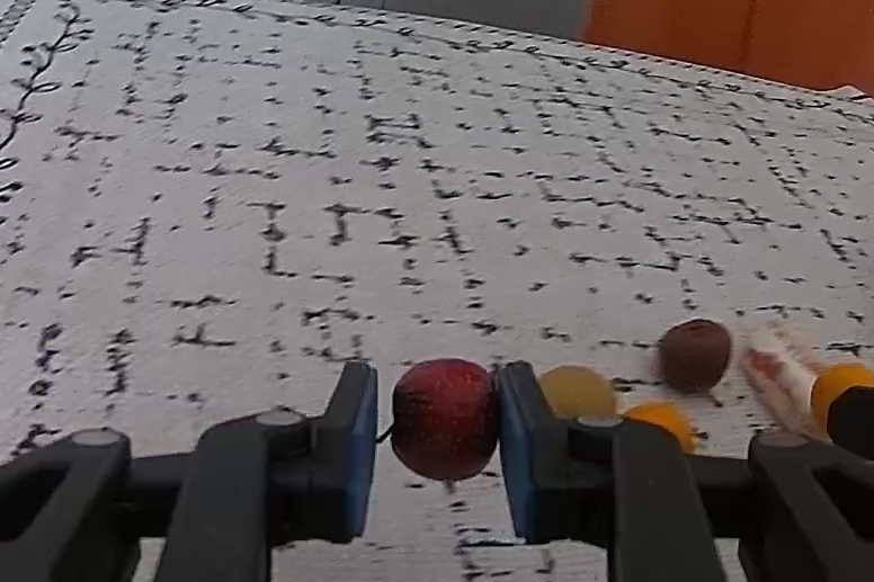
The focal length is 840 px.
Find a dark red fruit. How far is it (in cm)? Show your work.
Position in the image: (446, 419)
Edge pixels: (443, 359), (443, 482)
Size in pixels = 482 - 359 = 123 px
Physical size ≈ 2.1 cm
Distance from the camera = focal length · physical size / size in pixels = 840 · 2.1 / 123 = 14.3 cm
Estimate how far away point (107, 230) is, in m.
0.265
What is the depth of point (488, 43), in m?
0.493
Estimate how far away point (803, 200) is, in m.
0.406
